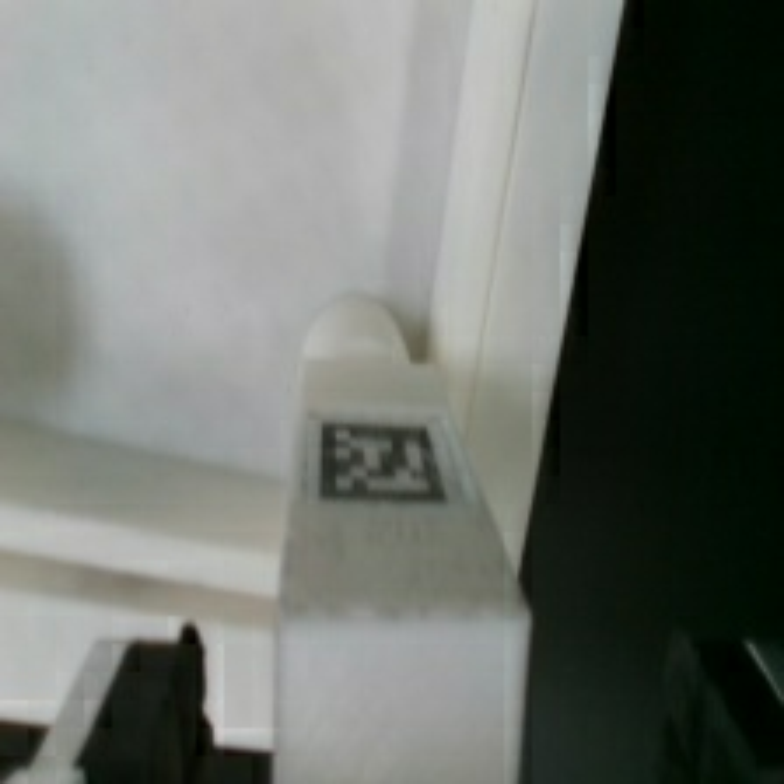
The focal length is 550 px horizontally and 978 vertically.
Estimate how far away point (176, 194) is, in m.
0.142
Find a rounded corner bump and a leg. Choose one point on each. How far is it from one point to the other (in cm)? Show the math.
Rounded corner bump: pixel (362, 334), depth ≈ 14.1 cm
Leg: pixel (386, 579), depth ≈ 7.1 cm
Gap across the image ≈ 2.3 cm
Depth gap = 14.1 - 7.1 = 7.0 cm
Straight-line distance = √(gap across the image² + depth gap²) = √(2.3² + 7.0²) = 7.4 cm
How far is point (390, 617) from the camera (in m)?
0.066
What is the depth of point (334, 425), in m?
0.103
